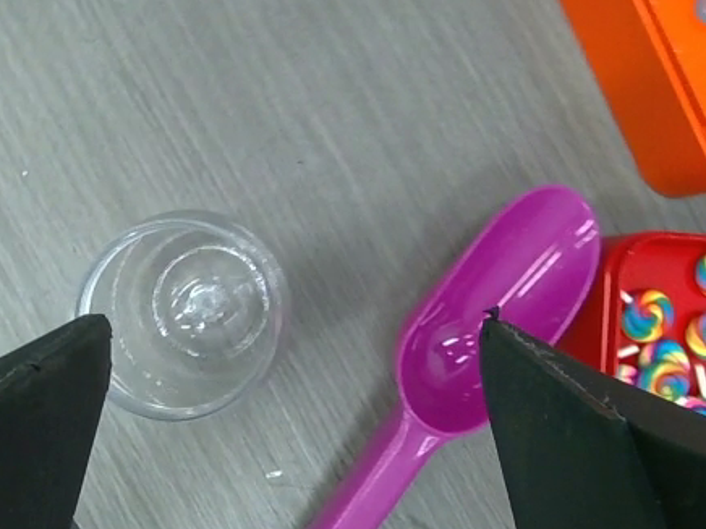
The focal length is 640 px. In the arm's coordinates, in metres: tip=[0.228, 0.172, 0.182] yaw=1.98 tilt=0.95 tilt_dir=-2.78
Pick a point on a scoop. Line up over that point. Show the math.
Scoop: at (530, 267)
Spot straight below the gripper: (273, 318)
Error right in the image: about 0.115 m
Error up in the image: about 0.024 m
Image right, in the arm's axes = (cos(yaw), sin(yaw)) = (cos(1.98), sin(1.98)) = (-0.398, 0.917)
Image up, in the arm's axes = (-sin(yaw), cos(yaw)) = (-0.917, -0.398)
Move = error right * image right + error up * image up = 0.115 * (-0.398, 0.917) + 0.024 * (-0.917, -0.398) = (-0.068, 0.096) m
New position = tip + move = (0.228, 0.172) + (-0.068, 0.096) = (0.160, 0.268) m
Distance to move = sqrt((-0.068)^2 + 0.096^2) = 0.118 m
Lined up before moving (within 0.02 m)? 0.118 >= 0.02, so no
